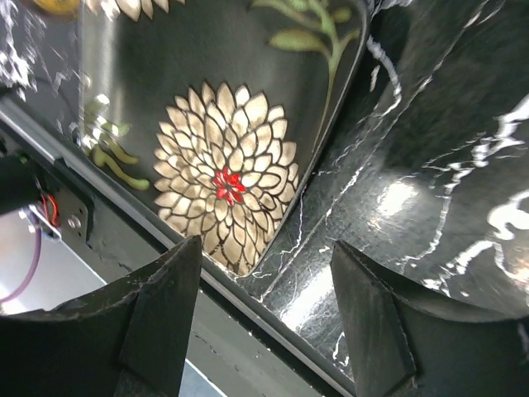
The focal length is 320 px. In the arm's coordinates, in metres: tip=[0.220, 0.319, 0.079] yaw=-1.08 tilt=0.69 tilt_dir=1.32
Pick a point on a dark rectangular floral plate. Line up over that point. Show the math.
Dark rectangular floral plate: at (212, 97)
Where the gripper would land: (325, 190)
Gap right in the image ≈ -0.078 m
Gap up in the image ≈ 0.055 m
Image right, in the arm's axes = (cos(yaw), sin(yaw)) = (cos(-1.08), sin(-1.08)) = (0.471, -0.882)
Image up, in the arm's axes = (-sin(yaw), cos(yaw)) = (0.882, 0.471)
Move = gap right · image right + gap up · image up = -0.078 · (0.471, -0.882) + 0.055 · (0.882, 0.471) = (0.012, 0.095) m
New position = tip + move = (0.220, 0.319) + (0.012, 0.095) = (0.232, 0.414) m
Distance to move = √(0.012² + 0.095²) = 0.096 m
Lined up already (within 0.02 m)? 0.096 ≥ 0.02, so no
